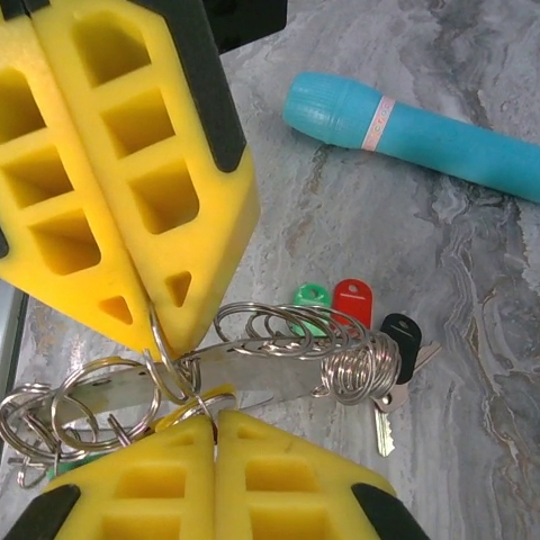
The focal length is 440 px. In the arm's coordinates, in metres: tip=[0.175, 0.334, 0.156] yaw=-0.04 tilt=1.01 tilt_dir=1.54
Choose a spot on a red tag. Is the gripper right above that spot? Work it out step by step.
Red tag: pixel (352, 293)
Where the gripper would land: (222, 500)
Offset right in the image ≈ 0.076 m
Offset up in the image ≈ 0.101 m
Image right, in the arm's axes = (cos(yaw), sin(yaw)) = (cos(-0.04), sin(-0.04)) = (0.999, -0.040)
Image up, in the arm's axes = (-sin(yaw), cos(yaw)) = (0.040, 0.999)
Move = offset right * image right + offset up * image up = 0.076 * (0.999, -0.040) + 0.101 * (0.040, 0.999) = (0.080, 0.098) m
New position = tip + move = (0.175, 0.334) + (0.080, 0.098) = (0.255, 0.432) m
Distance to move = sqrt(0.080^2 + 0.098^2) = 0.127 m
Lined up (within 0.02 m)? 0.127 >= 0.02, so no
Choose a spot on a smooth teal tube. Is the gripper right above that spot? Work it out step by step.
Smooth teal tube: pixel (330, 107)
Where the gripper would land: (222, 500)
Offset right in the image ≈ 0.080 m
Offset up in the image ≈ 0.231 m
Image right, in the arm's axes = (cos(yaw), sin(yaw)) = (cos(-0.04), sin(-0.04)) = (0.999, -0.040)
Image up, in the arm's axes = (-sin(yaw), cos(yaw)) = (0.040, 0.999)
Move = offset right * image right + offset up * image up = 0.080 * (0.999, -0.040) + 0.231 * (0.040, 0.999) = (0.089, 0.228) m
New position = tip + move = (0.175, 0.334) + (0.089, 0.228) = (0.264, 0.562) m
Distance to move = sqrt(0.089^2 + 0.228^2) = 0.245 m
Lined up (within 0.02 m)? 0.245 >= 0.02, so no
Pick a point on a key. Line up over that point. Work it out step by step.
Key: pixel (385, 443)
Where the gripper would land: (222, 500)
Offset right in the image ≈ 0.082 m
Offset up in the image ≈ 0.024 m
Image right, in the arm's axes = (cos(yaw), sin(yaw)) = (cos(-0.04), sin(-0.04)) = (0.999, -0.040)
Image up, in the arm's axes = (-sin(yaw), cos(yaw)) = (0.040, 0.999)
Move = offset right * image right + offset up * image up = 0.082 * (0.999, -0.040) + 0.024 * (0.040, 0.999) = (0.083, 0.021) m
New position = tip + move = (0.175, 0.334) + (0.083, 0.021) = (0.258, 0.355) m
Distance to move = sqrt(0.083^2 + 0.021^2) = 0.086 m
Already lined up (within 0.02 m)? 0.086 >= 0.02, so no
